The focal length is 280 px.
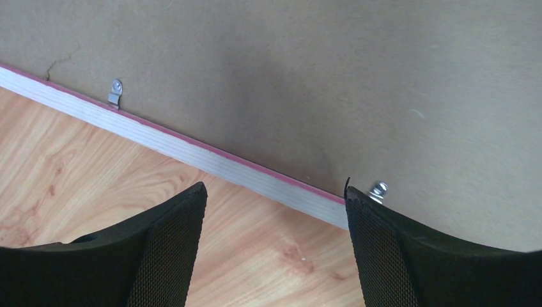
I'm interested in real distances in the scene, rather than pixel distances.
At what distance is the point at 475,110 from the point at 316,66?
84mm

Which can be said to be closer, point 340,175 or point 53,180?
point 340,175

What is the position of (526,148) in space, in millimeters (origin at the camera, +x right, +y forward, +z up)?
(128, 139, 4)

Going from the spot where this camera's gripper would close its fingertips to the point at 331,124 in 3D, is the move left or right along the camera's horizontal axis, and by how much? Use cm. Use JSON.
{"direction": "right", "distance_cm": 3.2}

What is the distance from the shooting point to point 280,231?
19.1 cm

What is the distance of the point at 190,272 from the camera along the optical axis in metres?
0.123

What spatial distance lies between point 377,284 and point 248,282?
131 mm

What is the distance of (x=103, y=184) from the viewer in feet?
0.707

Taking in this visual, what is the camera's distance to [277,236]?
0.632 feet

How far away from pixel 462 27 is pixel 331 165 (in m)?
0.094

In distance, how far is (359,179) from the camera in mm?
162

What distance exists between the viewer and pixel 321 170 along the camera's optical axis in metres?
0.165

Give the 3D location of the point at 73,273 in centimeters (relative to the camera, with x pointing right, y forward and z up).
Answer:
(-3.9, 5.3, -2.3)

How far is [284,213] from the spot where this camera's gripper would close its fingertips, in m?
0.043

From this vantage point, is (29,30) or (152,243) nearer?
(152,243)

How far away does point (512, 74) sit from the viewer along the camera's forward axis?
13.2 centimetres

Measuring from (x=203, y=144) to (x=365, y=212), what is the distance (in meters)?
0.106

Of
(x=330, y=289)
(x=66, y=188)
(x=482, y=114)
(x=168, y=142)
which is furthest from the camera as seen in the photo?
(x=66, y=188)

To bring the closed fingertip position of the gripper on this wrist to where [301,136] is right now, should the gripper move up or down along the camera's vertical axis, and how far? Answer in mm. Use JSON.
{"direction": "up", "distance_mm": 30}

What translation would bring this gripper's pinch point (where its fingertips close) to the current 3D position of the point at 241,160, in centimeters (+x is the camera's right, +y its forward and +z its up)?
(-2.0, 2.2, 1.6)

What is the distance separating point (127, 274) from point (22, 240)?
0.273 m

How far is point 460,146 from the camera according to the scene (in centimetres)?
14.3

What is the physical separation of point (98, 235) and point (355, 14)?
0.146 meters

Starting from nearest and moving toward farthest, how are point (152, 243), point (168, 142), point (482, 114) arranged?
point (152, 243) < point (482, 114) < point (168, 142)

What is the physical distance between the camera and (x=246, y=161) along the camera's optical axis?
171mm

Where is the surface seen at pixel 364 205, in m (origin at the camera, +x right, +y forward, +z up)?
(0.037, 0.115, -0.021)

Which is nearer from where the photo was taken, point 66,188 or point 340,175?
point 340,175
